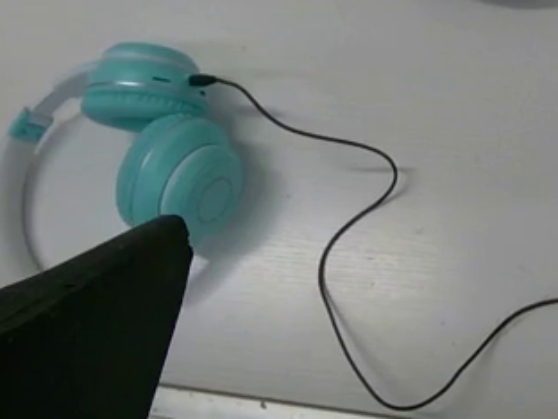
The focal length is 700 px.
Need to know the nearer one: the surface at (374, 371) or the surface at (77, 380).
the surface at (77, 380)
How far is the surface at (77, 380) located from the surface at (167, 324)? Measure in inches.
1.4 in
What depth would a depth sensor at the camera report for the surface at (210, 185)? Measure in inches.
18.6 in
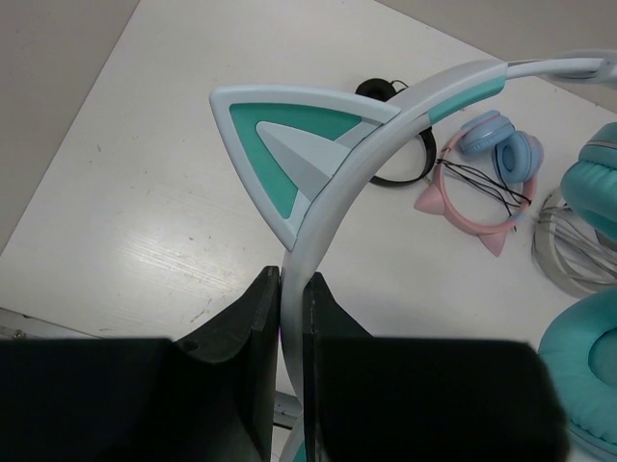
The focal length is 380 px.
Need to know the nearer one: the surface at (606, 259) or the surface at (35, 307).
the surface at (35, 307)
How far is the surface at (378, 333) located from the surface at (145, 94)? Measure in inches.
19.7 in
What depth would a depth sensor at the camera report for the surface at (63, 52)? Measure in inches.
18.1 in
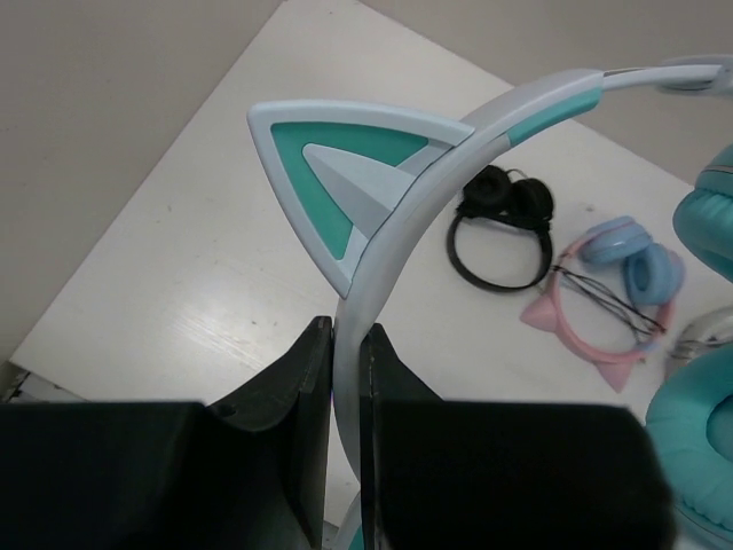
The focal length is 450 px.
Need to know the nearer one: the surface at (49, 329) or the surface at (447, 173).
the surface at (447, 173)
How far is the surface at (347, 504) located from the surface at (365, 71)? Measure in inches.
23.6 in
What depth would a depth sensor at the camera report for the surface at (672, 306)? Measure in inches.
24.2 in
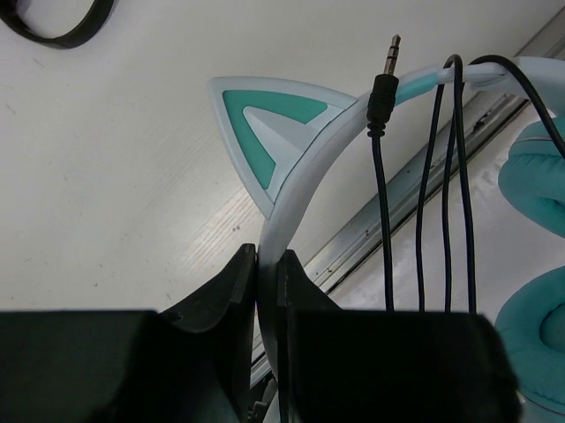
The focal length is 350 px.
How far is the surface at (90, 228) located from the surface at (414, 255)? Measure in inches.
14.6 in
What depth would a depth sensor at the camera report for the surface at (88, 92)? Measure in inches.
15.3 in
